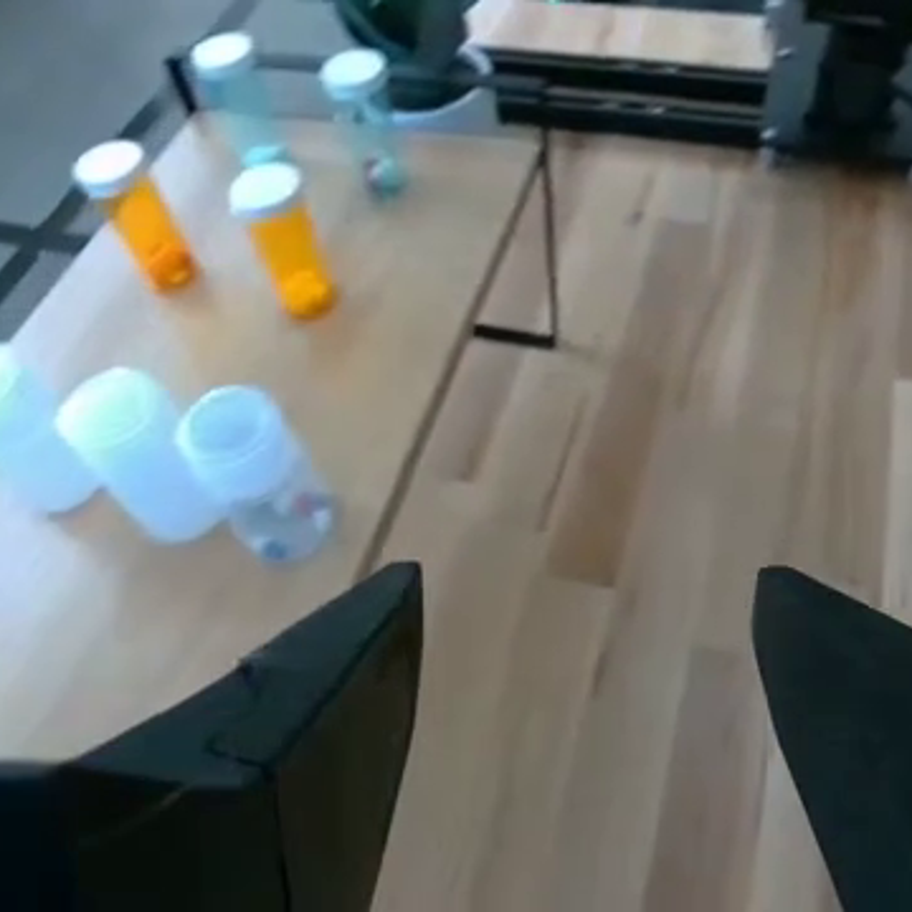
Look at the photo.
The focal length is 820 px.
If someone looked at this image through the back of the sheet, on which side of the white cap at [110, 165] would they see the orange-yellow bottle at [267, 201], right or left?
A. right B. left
B.
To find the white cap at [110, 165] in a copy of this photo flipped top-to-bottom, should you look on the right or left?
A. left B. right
A.
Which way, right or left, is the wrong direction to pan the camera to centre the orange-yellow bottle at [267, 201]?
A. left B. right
B.
